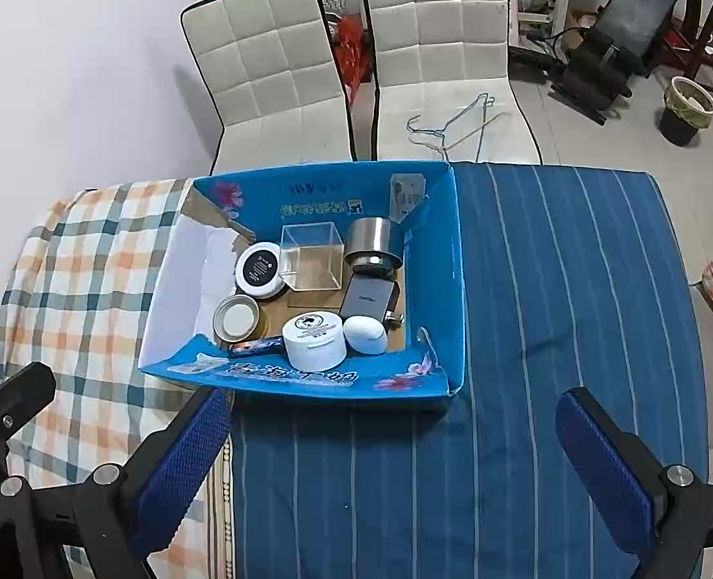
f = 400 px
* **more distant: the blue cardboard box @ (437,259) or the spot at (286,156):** The spot at (286,156).
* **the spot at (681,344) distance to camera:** 379 millimetres.
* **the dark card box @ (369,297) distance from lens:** 447 millimetres.
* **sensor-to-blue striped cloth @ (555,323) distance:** 431 millimetres.
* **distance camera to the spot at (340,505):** 396 millimetres.
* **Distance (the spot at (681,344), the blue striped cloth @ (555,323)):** 189 millimetres.
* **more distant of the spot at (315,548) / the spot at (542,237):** The spot at (542,237).
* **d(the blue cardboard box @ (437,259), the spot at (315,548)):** 357 millimetres.
